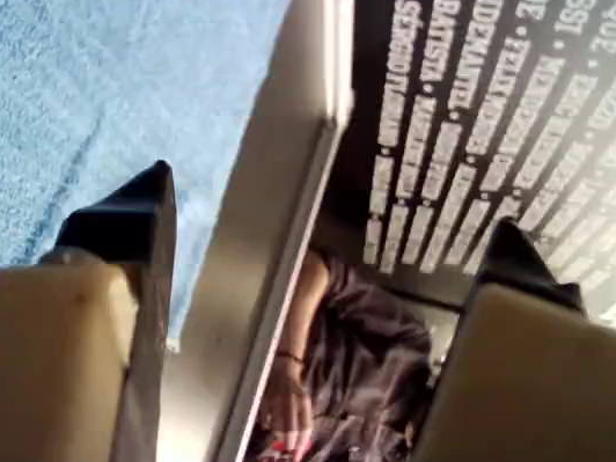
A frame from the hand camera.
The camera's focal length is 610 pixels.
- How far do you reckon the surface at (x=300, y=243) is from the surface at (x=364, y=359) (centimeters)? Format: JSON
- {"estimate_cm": 63.8}
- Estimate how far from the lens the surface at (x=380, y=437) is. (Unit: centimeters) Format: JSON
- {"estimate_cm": 131.9}
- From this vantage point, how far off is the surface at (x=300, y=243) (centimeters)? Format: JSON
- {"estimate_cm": 74.2}
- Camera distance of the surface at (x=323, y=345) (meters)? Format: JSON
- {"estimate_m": 1.280}
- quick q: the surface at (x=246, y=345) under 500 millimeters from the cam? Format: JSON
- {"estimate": false}
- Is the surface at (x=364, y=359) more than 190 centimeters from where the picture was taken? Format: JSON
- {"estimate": false}
